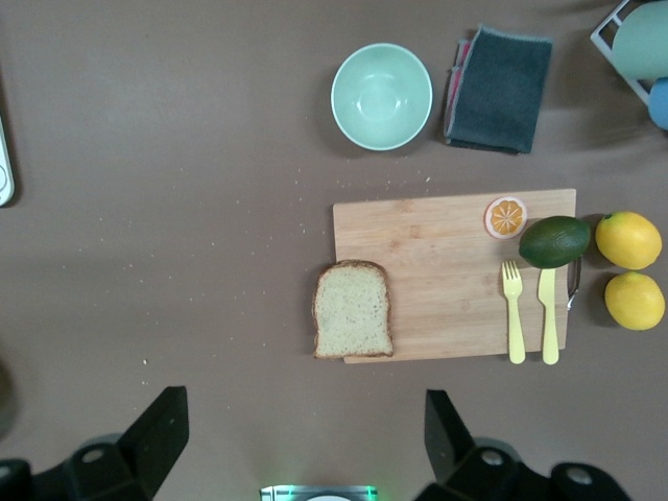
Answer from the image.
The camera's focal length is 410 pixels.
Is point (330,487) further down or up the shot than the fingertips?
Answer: In the shot, point (330,487) appears further down.
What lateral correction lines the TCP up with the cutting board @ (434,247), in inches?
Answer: It's 5.9 in to the right.
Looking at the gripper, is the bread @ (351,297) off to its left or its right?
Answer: It's right for the bread @ (351,297).
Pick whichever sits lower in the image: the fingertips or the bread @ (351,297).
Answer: The fingertips are lower in the image.
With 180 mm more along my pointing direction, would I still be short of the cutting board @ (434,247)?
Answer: yes
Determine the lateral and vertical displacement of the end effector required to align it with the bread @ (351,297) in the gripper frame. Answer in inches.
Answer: Go 1.4 in to the right and 1.9 in down.
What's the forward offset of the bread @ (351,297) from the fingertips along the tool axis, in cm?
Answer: 39.1 cm.
